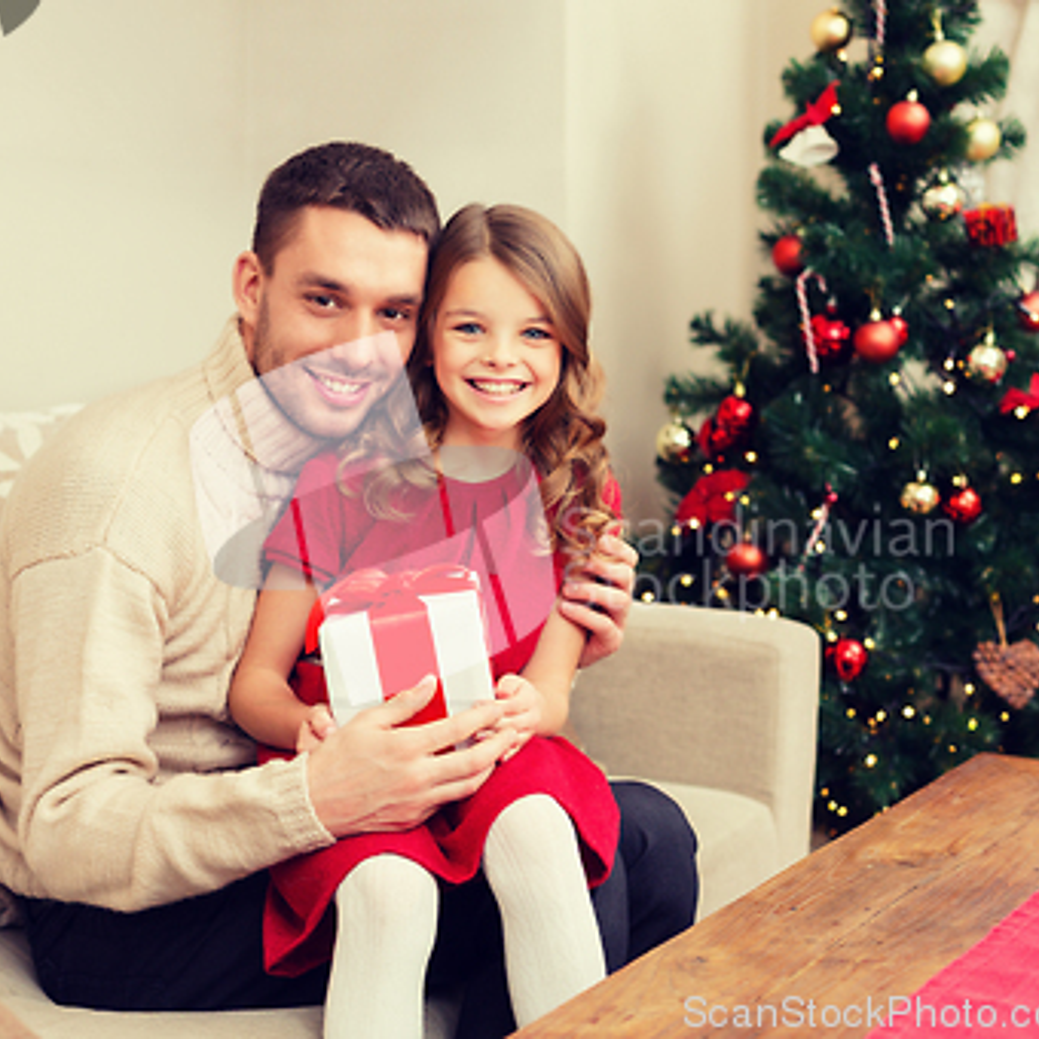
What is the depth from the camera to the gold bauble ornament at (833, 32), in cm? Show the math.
Opposite edges: (831, 7), (830, 51)
Real span parallel to the image plane ≈ 7.6 cm
Apparent span = √((831 − 830)² + (51 − 7)²) = 44 px
Focal length ≈ 1300 px
Distance = focal length × real span / apparent span = 1300 × 7.6 / 44 = 224.5 cm
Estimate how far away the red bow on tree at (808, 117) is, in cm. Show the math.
Opposite edges: (769, 146), (838, 83)
Real span parallel to the image plane ≈ 16.1 cm
Apparent span = √((838 − 769)² + (146 − 83)²) = 93 px
Distance = focal length × real span / apparent span = 1300 × 16.1 / 93 = 225.1 cm
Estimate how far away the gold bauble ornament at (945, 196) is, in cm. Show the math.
Opposite edges: (955, 183), (927, 215)
Real span parallel to the image plane ≈ 7.4 cm
Apparent span = √((955 − 927)² + (215 − 183)²) = 43 px
Distance = focal length × real span / apparent span = 1300 × 7.4 / 43 = 223.7 cm
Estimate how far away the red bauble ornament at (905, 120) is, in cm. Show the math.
Opposite edges: (911, 97), (911, 144)
Real span parallel to the image plane ≈ 8.0 cm
Apparent span = 144 − 97 = 47 px
Distance = focal length × real span / apparent span = 1300 × 8.0 / 47 = 221.3 cm
